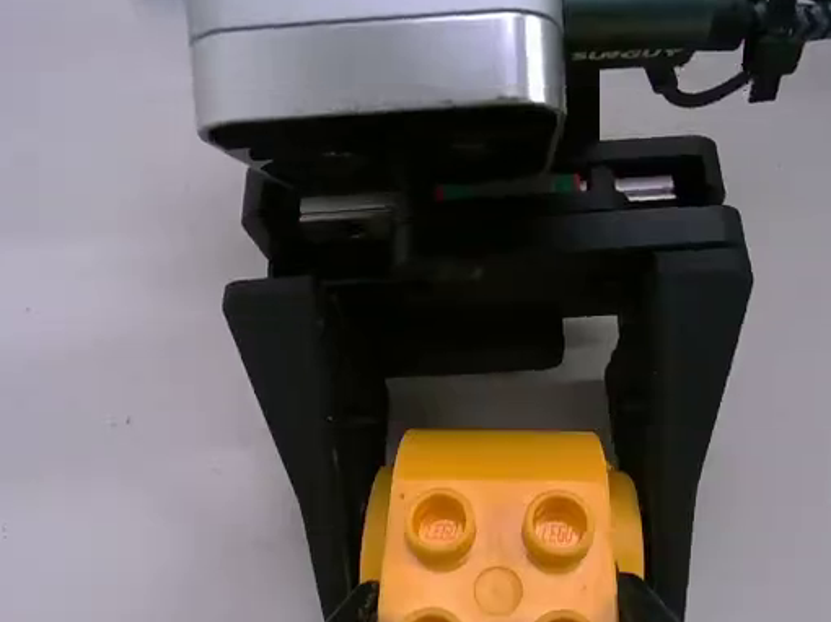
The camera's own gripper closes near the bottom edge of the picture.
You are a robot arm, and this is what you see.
tool tip to the yellow curved block at (499, 534), distance please
Give it in cm. Digits only.
1.4

